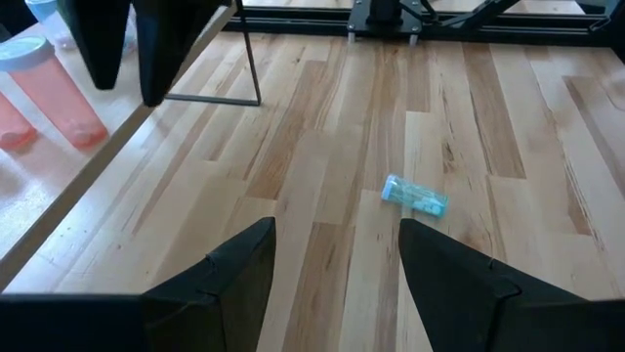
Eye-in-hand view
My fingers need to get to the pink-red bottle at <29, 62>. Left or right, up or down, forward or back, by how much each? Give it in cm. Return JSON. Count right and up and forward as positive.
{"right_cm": -15.7, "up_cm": 5.7, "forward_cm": 7.6}
